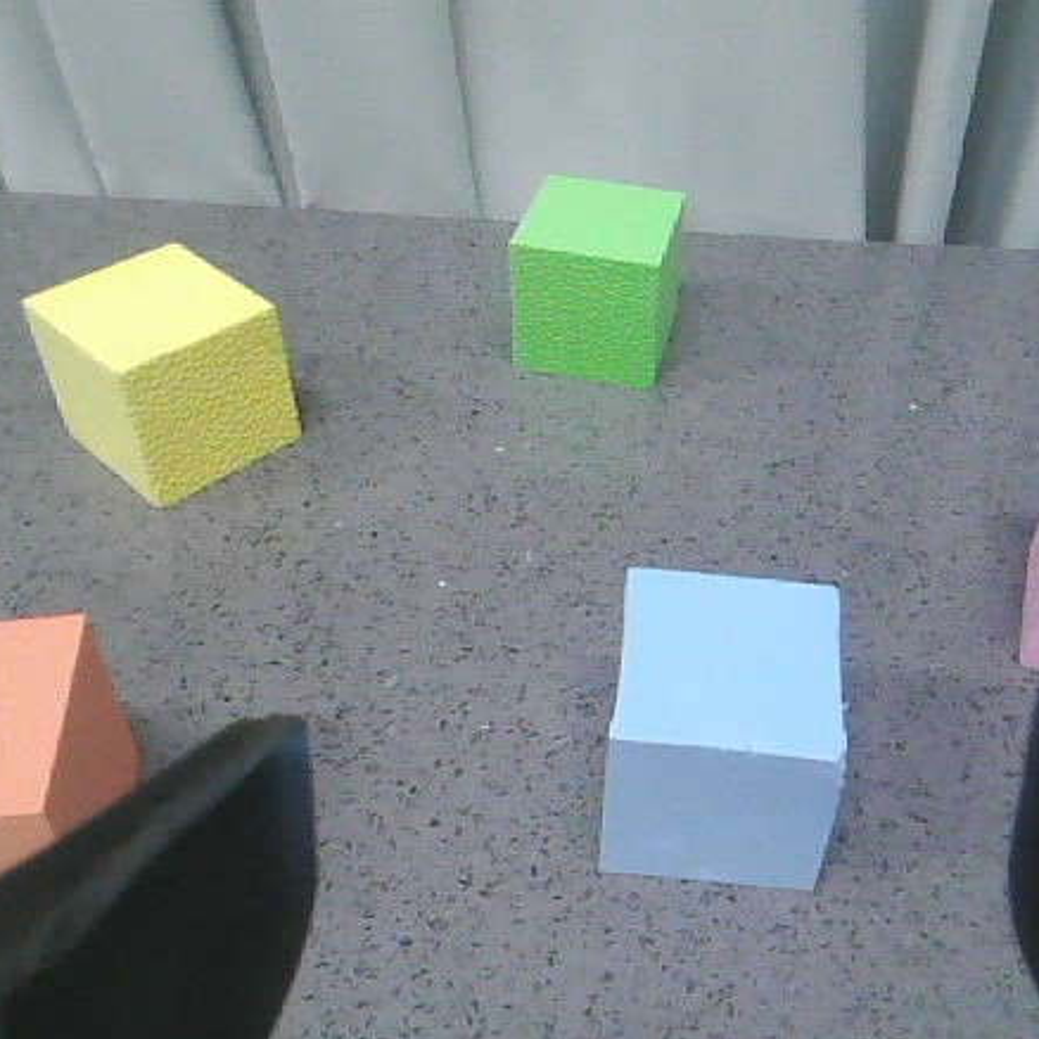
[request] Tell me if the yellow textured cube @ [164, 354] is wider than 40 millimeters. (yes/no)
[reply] yes
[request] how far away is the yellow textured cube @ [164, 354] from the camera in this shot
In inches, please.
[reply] 15.3 inches
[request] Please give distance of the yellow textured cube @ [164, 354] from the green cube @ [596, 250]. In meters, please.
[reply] 0.162 meters
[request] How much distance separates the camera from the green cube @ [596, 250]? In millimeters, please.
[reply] 454 millimeters
